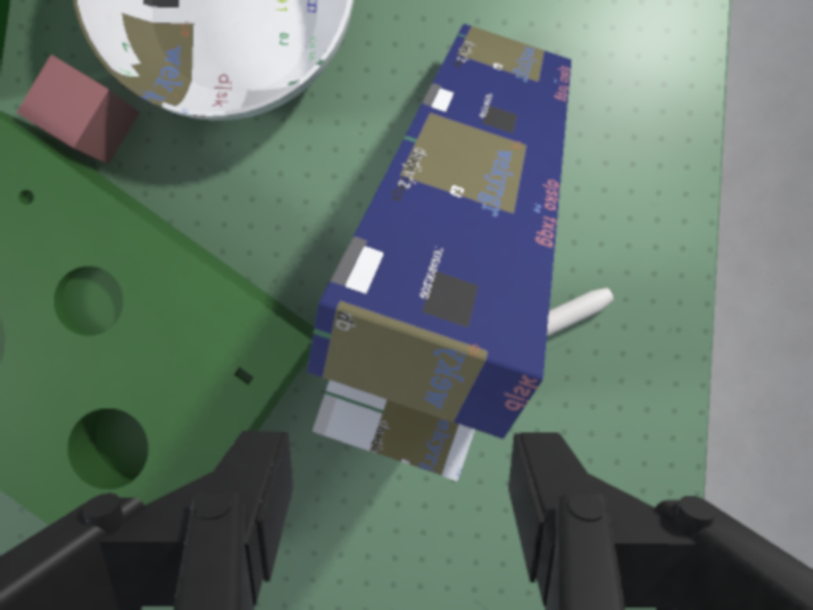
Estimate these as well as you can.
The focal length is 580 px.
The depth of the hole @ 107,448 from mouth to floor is 2.2 cm.
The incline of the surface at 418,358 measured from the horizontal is 45°.
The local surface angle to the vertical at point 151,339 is 90°.
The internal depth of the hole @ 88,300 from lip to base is 0.6 cm.
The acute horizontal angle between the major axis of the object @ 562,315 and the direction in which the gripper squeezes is 26°.
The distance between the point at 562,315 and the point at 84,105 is 23.2 cm.
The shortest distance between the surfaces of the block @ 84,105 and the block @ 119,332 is 0.4 cm.
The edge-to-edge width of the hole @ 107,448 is 3.5 cm.
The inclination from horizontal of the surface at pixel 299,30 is 0°.
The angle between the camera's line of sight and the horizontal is 89°.
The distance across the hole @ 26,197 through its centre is 0.7 cm.
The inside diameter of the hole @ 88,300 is 3.0 cm.
